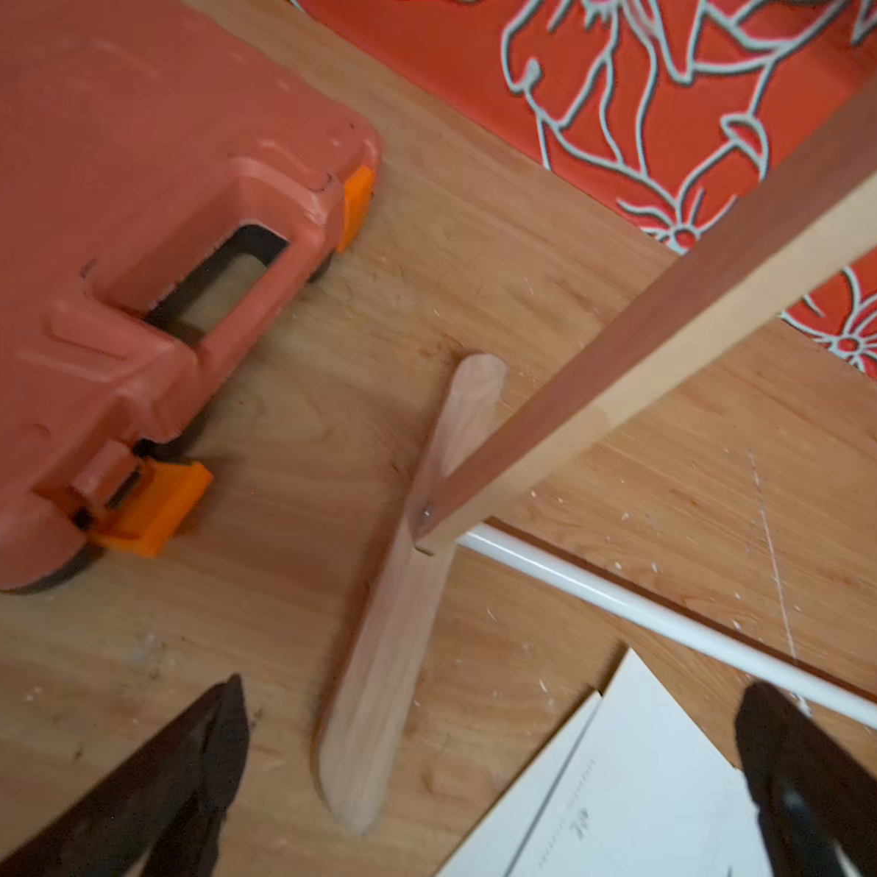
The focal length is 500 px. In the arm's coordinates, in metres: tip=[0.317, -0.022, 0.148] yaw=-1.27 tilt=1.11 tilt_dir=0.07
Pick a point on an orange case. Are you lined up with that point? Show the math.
Orange case: at (27, 157)
Where the gripper would land, going straight down: (363, 742)
Offset right in the picture ≈ -0.164 m
Offset up in the picture ≈ 0.176 m
Picture right, in the arm's axes = (cos(yaw), sin(yaw)) = (cos(-1.27), sin(-1.27)) = (0.296, -0.955)
Picture up, in the arm's axes = (-sin(yaw), cos(yaw)) = (0.955, 0.296)
Move = offset right × picture right + offset up × picture up = -0.164 × (0.296, -0.955) + 0.176 × (0.955, 0.296) = (0.120, 0.209) m
Goal = tip + move = (0.317, -0.022) + (0.120, 0.209) = (0.437, 0.187) m
Length of the move = √(0.120² + 0.209²) = 0.241 m
Lined up (within 0.02 m)? 0.241 ≥ 0.02, so no
